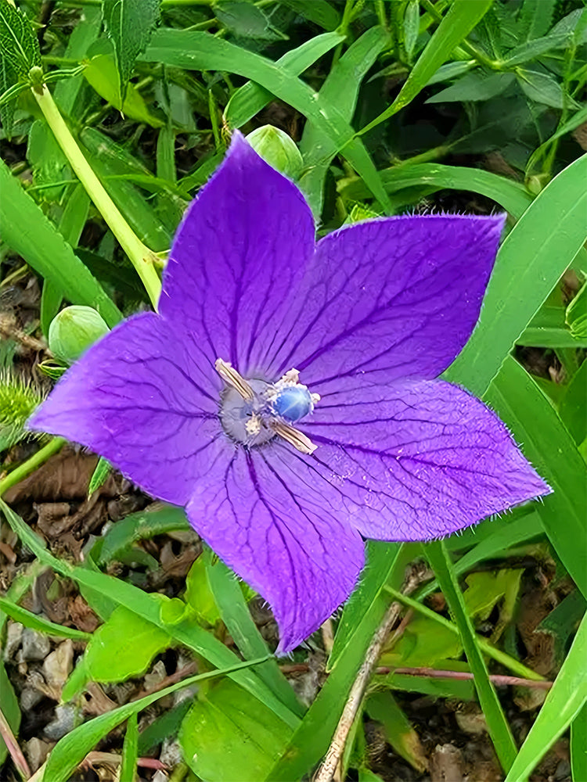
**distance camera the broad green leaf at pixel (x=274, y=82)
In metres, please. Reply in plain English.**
The broad green leaf at pixel (x=274, y=82) lies at roughly 0.215 m from the camera.

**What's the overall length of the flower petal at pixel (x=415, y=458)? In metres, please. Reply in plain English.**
The true length of the flower petal at pixel (x=415, y=458), not its pixel size, is 0.030 m.

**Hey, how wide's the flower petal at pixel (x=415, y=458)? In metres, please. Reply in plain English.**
A gripper closing on the flower petal at pixel (x=415, y=458) needs an opening of about 0.019 m.

